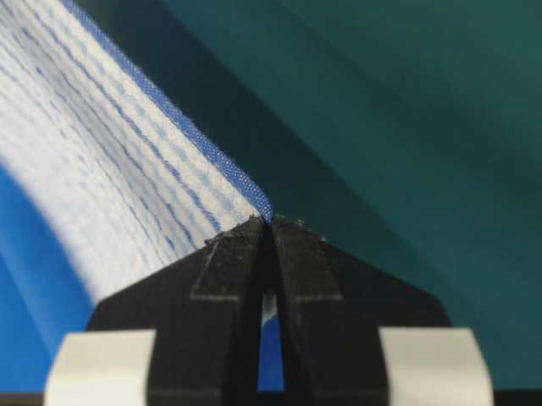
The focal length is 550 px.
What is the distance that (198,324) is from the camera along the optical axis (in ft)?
0.263

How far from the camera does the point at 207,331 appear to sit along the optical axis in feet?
0.259

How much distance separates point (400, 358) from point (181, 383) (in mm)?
30

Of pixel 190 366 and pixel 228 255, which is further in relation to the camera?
pixel 228 255

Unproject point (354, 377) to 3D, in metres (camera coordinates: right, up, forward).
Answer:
(0.012, -0.023, 0.076)

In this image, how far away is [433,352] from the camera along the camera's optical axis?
0.077 m

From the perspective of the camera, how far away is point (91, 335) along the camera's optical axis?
0.257 feet

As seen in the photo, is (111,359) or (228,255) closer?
(111,359)

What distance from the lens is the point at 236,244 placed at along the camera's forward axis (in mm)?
121

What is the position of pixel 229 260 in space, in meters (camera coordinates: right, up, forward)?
(-0.007, -0.010, 0.109)

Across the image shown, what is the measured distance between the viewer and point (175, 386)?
0.242 ft

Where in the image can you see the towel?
[94, 152]

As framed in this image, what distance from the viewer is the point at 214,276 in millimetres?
99

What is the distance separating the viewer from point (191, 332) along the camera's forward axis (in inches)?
3.10

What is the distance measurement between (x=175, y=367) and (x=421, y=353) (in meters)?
0.034
